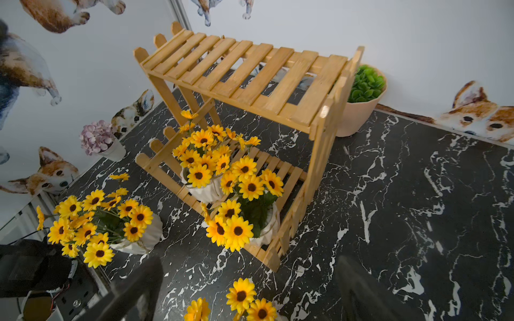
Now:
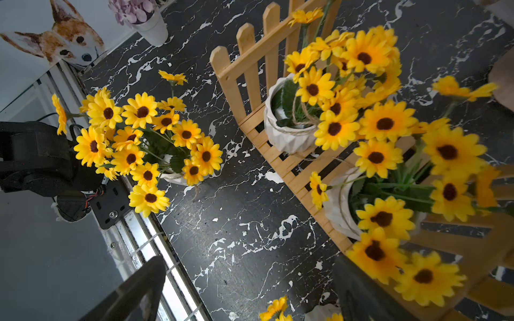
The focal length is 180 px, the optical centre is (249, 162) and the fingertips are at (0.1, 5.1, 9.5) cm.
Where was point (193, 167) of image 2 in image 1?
[132, 228]
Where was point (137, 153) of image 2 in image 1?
[92, 228]
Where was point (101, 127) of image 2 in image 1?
[67, 216]
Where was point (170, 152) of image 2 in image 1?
[121, 226]
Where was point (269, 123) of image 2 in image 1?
[186, 186]
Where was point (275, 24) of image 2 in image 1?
[173, 134]
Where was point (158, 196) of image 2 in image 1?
[106, 252]
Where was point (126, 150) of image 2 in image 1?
[83, 227]
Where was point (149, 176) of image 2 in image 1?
[100, 242]
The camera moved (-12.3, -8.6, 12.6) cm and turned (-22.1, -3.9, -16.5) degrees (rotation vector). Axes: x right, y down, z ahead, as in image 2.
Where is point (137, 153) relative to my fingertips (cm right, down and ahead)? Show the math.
Match in image 1: (92, 228)
Lens distortion: small, but non-square pixels can throw off triangulation
Depth by eye ≈ 20.0 cm
Right of the camera = (x - centre x) × depth / focal length = (137 - 249) × 20.0 / 180 = -12.4 cm
Down from the camera = (y - centre y) × depth / focal length = (153 - 162) × 20.0 / 180 = -1.0 cm
Offset = (right, down, depth) - fingertips = (-12.4, -1.0, 20.0) - (0.1, 5.1, 9.5) = (-12.5, -6.1, 10.5) cm
Between the fingers? no
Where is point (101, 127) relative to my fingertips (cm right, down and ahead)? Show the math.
Match in image 1: (67, 216)
Lens distortion: small, but non-square pixels can throw off triangulation
Depth by eye ≈ 18.4 cm
Right of the camera ≈ -15.2 cm
Down from the camera ≈ -3.4 cm
Offset = (right, down, depth) - fingertips = (-15.2, -3.4, 18.4) - (0.1, 5.1, 9.5) = (-15.3, -8.5, 8.9) cm
Between the fingers? no
